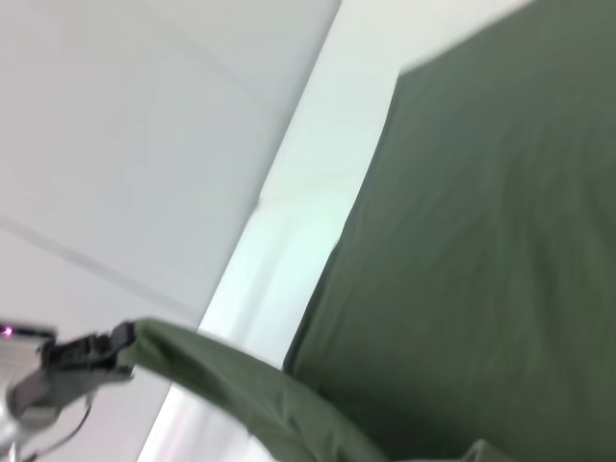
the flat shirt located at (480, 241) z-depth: 0.46 metres.
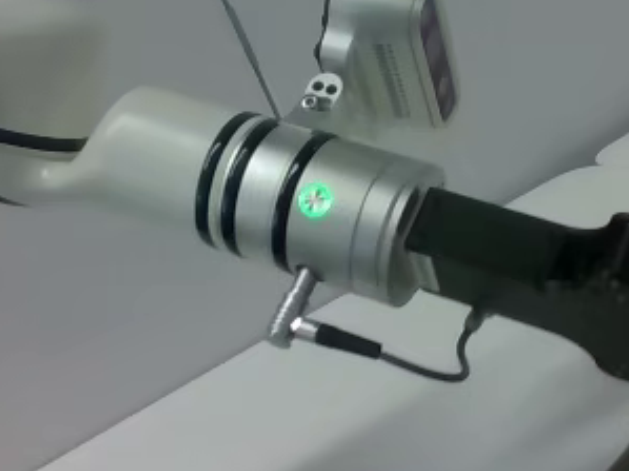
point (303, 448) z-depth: 0.71 metres.
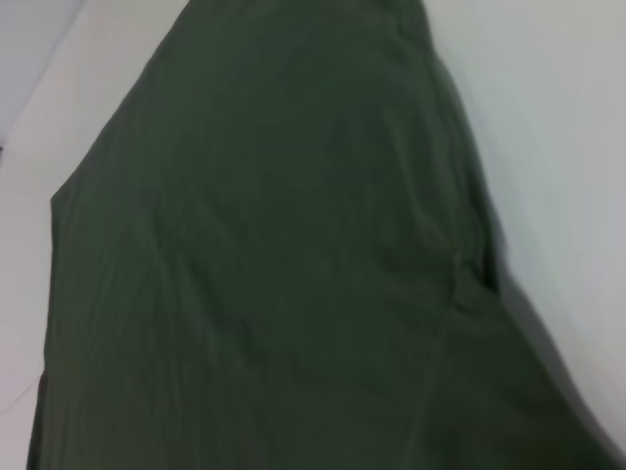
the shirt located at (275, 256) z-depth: 0.35 metres.
